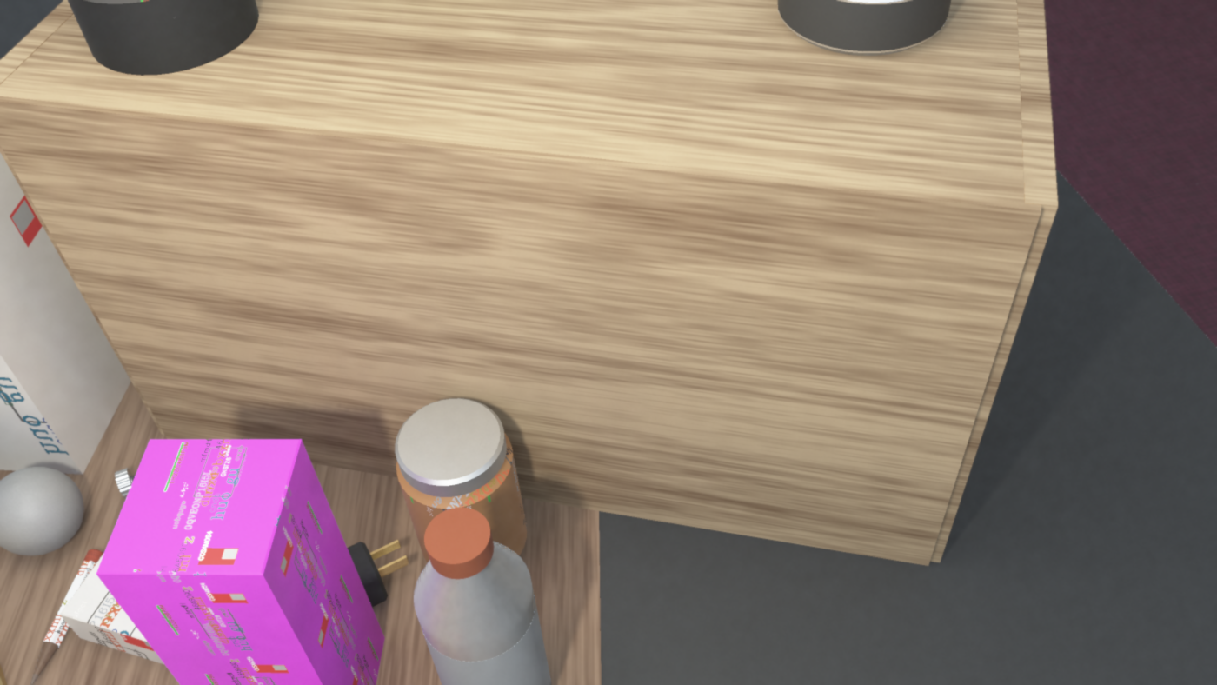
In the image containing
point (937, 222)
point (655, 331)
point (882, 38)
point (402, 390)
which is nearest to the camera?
point (937, 222)

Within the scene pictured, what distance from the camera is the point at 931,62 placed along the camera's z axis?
1.719 ft

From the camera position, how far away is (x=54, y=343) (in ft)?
2.274

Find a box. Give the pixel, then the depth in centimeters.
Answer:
[240,568], 45.2 centimeters

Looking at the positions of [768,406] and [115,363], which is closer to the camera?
[768,406]

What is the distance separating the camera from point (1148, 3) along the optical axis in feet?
8.614

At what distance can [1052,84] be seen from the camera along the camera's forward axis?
242.1 cm

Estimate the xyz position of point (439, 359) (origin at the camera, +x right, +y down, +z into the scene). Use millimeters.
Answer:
(-95, 10, 613)

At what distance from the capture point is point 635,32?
55.5 cm

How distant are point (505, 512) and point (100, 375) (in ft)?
1.059

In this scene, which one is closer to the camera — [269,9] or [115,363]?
[269,9]

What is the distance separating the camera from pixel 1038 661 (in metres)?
0.610

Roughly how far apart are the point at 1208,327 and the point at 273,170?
184.3 cm

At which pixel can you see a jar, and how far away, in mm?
(460,468), 589 mm

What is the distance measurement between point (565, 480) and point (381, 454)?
0.123 metres

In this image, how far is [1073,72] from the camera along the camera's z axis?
2448 mm

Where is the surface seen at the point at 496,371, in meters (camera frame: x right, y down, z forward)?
(-0.063, 0.016, 0.609)

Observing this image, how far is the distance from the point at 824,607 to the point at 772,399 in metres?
0.147

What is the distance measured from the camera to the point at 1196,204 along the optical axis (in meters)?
2.131
